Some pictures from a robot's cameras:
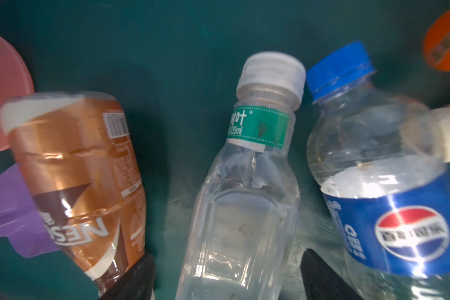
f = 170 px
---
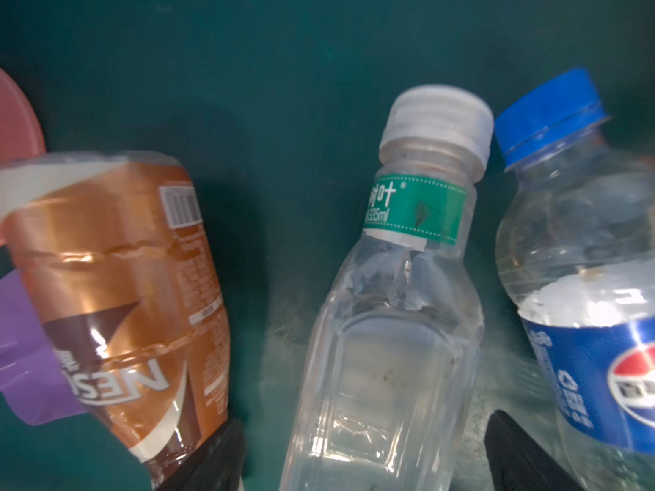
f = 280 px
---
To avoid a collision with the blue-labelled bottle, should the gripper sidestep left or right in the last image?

left

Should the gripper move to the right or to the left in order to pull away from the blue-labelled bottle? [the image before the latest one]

left

